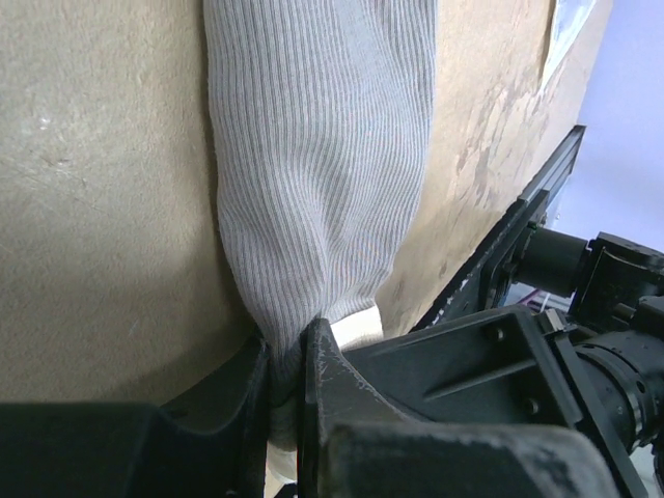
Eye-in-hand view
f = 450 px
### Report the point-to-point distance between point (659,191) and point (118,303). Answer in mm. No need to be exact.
About 747 millimetres apart.

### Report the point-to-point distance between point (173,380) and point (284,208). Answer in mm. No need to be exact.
About 58 millimetres apart.

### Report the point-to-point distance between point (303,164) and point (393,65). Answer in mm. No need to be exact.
About 46 millimetres apart.

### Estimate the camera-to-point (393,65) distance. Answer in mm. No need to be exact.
About 134 millimetres.

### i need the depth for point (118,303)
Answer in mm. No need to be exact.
Estimated at 100 millimetres.

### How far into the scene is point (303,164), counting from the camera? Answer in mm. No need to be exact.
114 millimetres from the camera.

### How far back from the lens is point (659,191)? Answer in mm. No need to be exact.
I'd say 636 millimetres.

